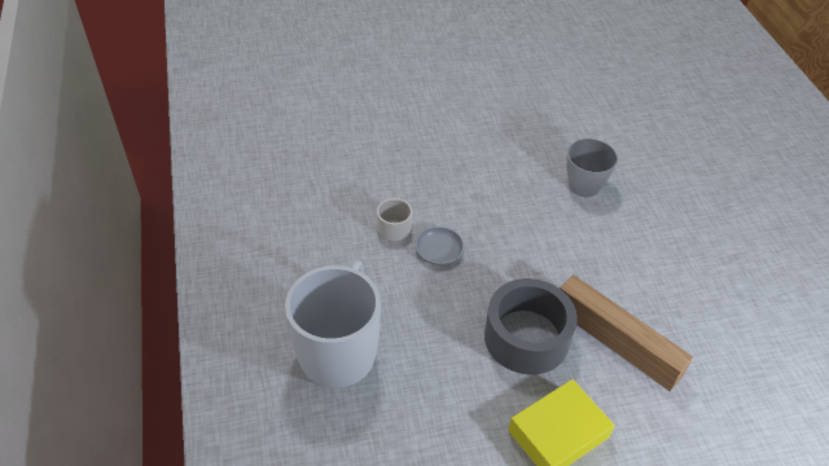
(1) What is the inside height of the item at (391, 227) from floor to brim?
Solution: Approximately 30 mm.
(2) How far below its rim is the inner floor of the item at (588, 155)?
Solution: Approximately 55 mm.
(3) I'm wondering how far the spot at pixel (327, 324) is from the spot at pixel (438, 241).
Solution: Approximately 187 mm.
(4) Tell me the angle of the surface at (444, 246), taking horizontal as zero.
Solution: Approximately 0°.
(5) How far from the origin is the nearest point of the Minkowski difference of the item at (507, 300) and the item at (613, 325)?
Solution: Approximately 6 mm.
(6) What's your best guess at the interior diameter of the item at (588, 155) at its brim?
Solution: Approximately 63 mm.
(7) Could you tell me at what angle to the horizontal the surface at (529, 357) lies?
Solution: Approximately 90°.
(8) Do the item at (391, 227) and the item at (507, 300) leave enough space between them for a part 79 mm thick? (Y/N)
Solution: Y.
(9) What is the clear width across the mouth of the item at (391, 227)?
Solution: Approximately 40 mm.
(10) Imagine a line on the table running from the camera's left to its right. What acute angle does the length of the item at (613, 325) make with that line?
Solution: Approximately 44°.
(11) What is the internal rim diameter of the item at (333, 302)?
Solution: Approximately 89 mm.
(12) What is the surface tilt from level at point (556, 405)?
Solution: Approximately 0°.
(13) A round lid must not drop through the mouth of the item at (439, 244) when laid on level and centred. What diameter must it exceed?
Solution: Approximately 57 mm.
